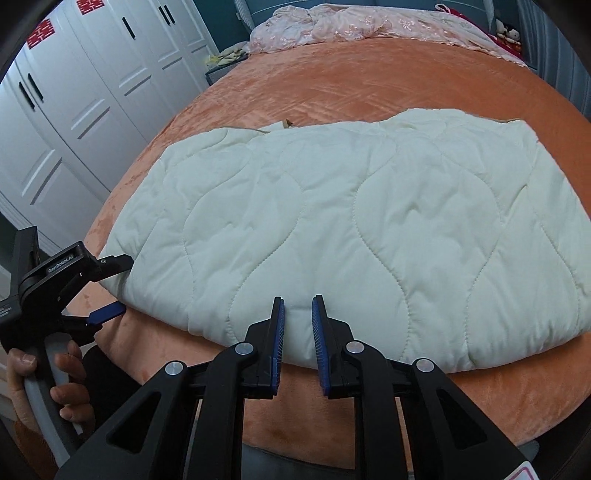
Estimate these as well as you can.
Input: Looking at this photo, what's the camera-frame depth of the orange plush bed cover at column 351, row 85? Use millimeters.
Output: ~393 millimeters
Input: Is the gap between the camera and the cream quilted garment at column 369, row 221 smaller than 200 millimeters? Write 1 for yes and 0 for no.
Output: 1
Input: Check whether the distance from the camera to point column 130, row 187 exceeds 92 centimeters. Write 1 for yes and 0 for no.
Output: 0
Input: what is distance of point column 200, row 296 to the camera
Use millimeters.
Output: ~149 millimeters
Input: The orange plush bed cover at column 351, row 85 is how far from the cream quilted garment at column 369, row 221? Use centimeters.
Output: ~42.8 centimeters
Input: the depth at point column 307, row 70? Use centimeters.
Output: ~53.8 centimeters
